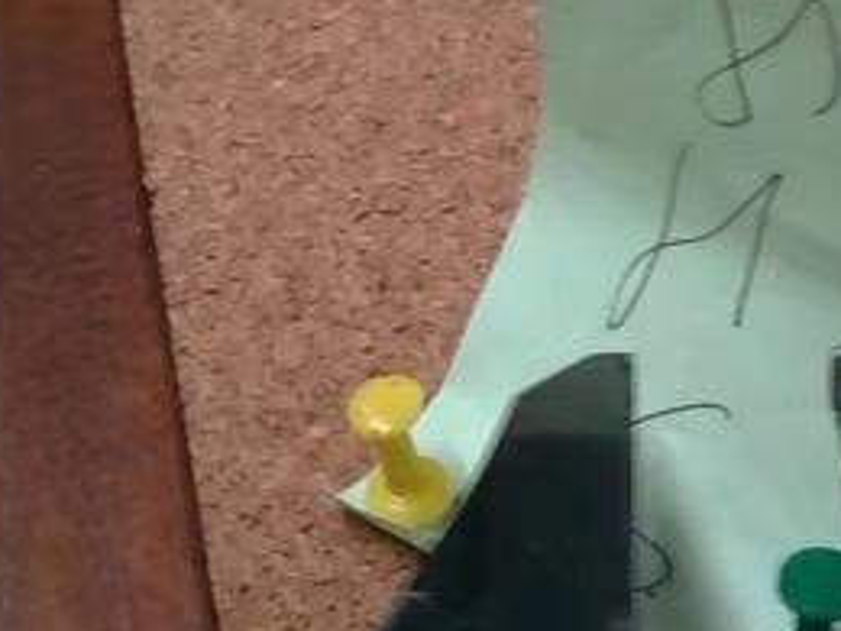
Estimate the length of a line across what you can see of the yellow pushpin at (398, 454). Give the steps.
Actual size ≈ 1.4 cm
Edges: (375, 378), (419, 524)
Apparent size = √((419 − 375)² + (524 − 378)²) = 152 px
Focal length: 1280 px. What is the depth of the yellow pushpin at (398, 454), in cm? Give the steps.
Depth = focal length × actual size / apparent size = 1280 × 1.4 / 152 = 11.8 cm
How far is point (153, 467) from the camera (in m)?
0.12
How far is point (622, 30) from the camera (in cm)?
11.9
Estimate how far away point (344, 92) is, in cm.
15.7
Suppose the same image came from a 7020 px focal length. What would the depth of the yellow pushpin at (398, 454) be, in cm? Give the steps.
Depth = focal length × actual size / apparent size = 7020 × 1.4 / 152 = 64.7 cm
